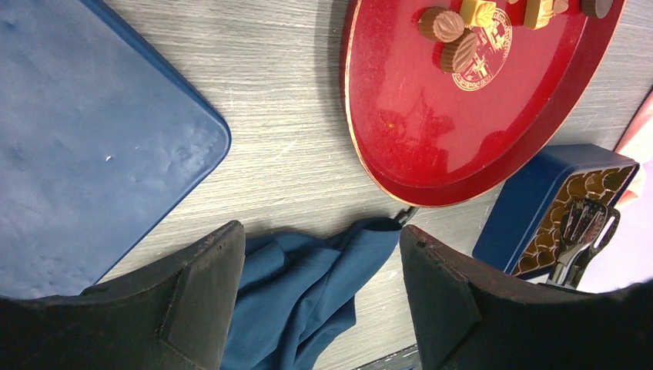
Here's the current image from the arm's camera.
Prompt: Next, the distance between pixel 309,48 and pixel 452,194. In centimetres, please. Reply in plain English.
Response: A string stretched from pixel 309,48 to pixel 452,194 would measure 22.3 cm.

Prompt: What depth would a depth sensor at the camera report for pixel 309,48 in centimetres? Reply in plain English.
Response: The estimated depth of pixel 309,48 from the camera is 23.1 cm.

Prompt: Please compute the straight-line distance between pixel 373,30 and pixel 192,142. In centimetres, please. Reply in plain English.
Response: The straight-line distance between pixel 373,30 and pixel 192,142 is 15.0 cm.

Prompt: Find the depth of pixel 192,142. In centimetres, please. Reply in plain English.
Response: From where the picture was taken, pixel 192,142 is about 22.0 cm away.

